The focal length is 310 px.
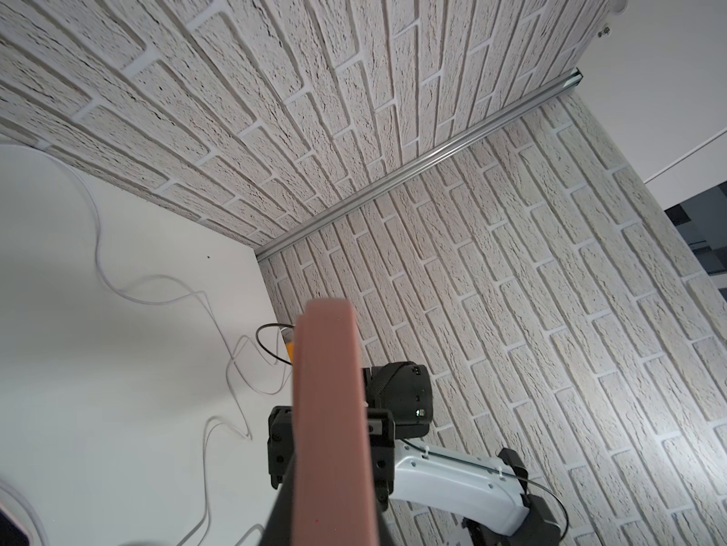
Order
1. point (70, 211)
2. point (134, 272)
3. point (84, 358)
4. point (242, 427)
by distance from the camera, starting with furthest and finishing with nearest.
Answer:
point (242, 427)
point (134, 272)
point (70, 211)
point (84, 358)

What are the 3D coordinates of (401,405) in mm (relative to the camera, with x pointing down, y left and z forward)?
(123, -35, 306)

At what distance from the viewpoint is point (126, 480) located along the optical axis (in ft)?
0.985

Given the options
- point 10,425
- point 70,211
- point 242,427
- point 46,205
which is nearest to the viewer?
point 10,425

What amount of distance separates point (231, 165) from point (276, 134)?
9.8 centimetres

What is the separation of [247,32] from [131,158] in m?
0.243

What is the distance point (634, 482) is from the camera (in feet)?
2.286

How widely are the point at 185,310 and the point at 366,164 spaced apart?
0.499 meters

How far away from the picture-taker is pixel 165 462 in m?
0.351

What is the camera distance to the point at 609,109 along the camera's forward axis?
0.996 meters

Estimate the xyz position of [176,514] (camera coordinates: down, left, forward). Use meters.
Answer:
(0.272, 0.226, 0.337)

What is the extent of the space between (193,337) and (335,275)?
0.446 m

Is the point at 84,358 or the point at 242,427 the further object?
the point at 242,427

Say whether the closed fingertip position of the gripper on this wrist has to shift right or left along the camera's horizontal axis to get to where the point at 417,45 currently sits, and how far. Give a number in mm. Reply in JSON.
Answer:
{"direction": "right", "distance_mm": 93}

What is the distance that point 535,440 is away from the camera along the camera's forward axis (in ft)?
2.417

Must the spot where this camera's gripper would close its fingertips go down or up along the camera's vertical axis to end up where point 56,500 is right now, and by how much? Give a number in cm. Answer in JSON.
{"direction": "down", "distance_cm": 13.9}

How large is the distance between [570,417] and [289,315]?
0.713 m

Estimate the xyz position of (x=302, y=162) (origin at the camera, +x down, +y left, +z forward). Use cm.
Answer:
(-21.2, 12.9, 62.6)

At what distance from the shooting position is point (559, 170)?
814 millimetres

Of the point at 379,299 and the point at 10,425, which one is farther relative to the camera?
the point at 379,299

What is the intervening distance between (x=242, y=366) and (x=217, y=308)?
119 mm

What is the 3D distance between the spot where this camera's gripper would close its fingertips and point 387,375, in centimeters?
22.0

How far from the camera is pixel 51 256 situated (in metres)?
0.321

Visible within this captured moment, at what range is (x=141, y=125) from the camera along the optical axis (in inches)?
15.48

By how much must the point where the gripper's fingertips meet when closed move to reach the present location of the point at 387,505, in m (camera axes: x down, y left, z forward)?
(-0.002, -0.017, -0.021)

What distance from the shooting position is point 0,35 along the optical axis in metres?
0.256

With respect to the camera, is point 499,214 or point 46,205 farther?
point 499,214
